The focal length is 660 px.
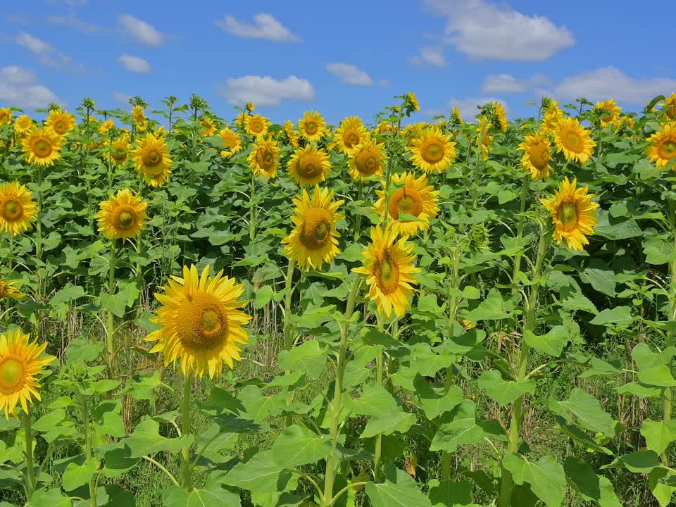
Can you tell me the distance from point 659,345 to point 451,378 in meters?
3.76

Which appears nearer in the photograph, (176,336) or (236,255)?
(176,336)

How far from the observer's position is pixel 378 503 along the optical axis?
258cm

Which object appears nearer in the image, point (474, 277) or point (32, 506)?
point (32, 506)

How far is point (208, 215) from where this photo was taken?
286 inches

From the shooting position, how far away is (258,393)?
307cm

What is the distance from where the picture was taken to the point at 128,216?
14.8 ft

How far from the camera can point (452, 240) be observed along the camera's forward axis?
388cm

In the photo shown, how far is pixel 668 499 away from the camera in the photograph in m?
3.35

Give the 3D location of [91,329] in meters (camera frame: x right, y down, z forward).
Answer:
(-2.12, 0.65, 5.55)

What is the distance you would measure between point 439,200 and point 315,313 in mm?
4051

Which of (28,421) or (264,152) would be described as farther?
(264,152)

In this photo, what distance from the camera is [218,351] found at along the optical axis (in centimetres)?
280

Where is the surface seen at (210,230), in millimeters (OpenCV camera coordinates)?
(-1406, -253, 7233)

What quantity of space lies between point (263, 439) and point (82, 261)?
441 cm

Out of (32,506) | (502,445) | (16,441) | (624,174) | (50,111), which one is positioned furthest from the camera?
(50,111)

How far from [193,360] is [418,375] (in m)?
1.08

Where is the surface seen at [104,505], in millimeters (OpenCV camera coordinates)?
(-1026, 1110, 2850)

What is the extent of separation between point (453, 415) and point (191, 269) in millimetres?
1431

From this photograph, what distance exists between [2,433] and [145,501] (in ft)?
4.47

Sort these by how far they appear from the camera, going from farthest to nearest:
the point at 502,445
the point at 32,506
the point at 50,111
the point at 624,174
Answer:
the point at 50,111 > the point at 624,174 > the point at 502,445 > the point at 32,506

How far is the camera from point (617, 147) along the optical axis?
753 cm

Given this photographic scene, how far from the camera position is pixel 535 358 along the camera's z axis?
18.1 ft
